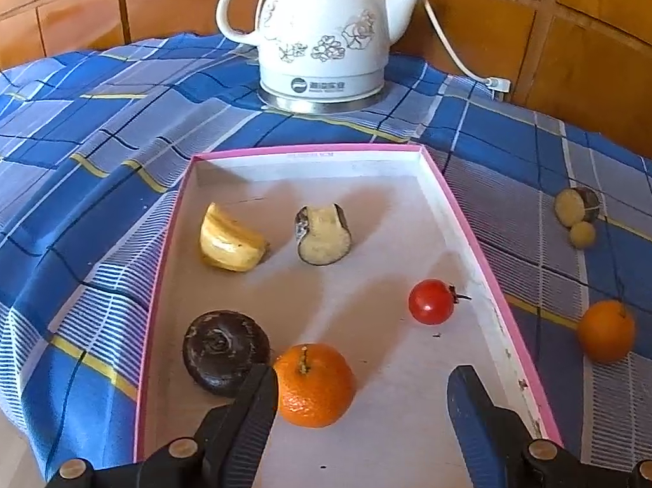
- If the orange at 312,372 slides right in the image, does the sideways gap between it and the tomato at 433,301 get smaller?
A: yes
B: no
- A: yes
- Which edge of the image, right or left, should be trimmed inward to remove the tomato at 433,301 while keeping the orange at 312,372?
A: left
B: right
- B: right
